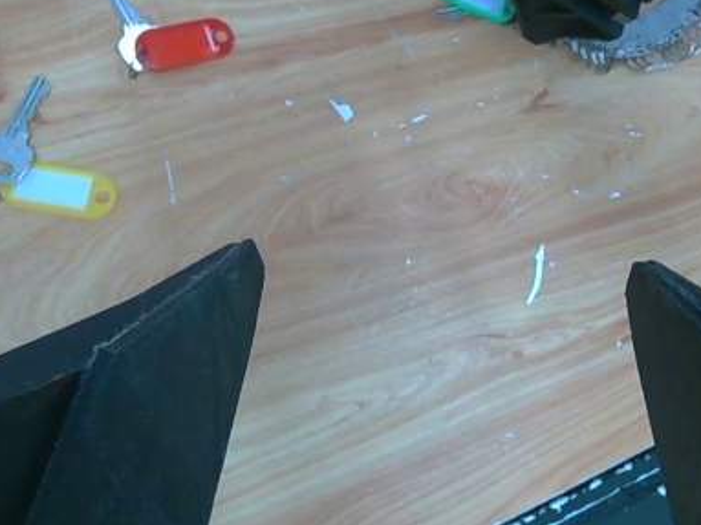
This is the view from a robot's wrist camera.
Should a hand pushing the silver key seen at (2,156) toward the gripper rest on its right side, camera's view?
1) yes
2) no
2)

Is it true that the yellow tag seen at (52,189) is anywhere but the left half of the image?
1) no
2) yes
1)

